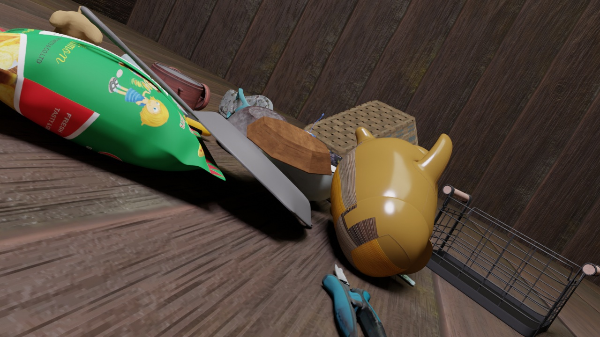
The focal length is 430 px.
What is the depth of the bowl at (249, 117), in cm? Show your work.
Edge pixels: (227, 118), (286, 120)
Real size ~ 10.8 cm
Size in pixels = sqrt((286 - 227)**2 + (120 - 118)**2) = 59 px
Depth = focal length * real size / size in pixels = 430 * 10.8 / 59 = 78.7 cm
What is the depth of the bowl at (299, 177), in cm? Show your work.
Edge pixels: (263, 153), (335, 168)
Real size ~ 11.7 cm
Size in pixels = sqrt((335 - 263)**2 + (168 - 153)**2) = 74 px
Depth = focal length * real size / size in pixels = 430 * 11.7 / 74 = 68.0 cm
